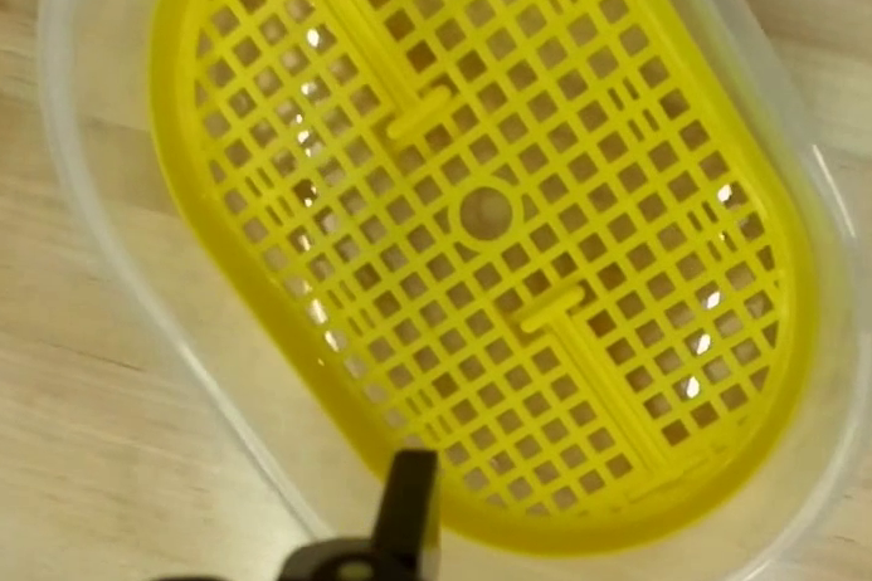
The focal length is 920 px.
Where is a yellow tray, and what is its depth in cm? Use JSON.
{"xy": [480, 193], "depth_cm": 29.2}
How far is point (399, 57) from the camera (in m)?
0.28
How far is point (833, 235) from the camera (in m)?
0.26
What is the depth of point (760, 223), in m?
0.28
